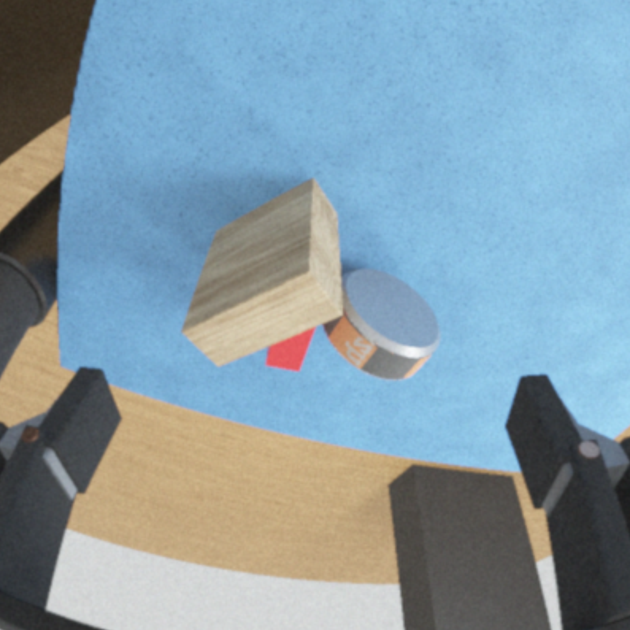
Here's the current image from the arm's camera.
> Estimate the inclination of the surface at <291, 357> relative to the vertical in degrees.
90
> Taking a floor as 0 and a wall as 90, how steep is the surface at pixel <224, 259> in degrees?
90
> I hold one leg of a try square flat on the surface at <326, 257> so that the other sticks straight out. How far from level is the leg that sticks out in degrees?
0
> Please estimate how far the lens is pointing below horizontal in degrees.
48
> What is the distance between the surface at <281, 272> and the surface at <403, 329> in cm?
10.9
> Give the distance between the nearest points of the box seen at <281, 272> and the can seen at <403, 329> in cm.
3.1
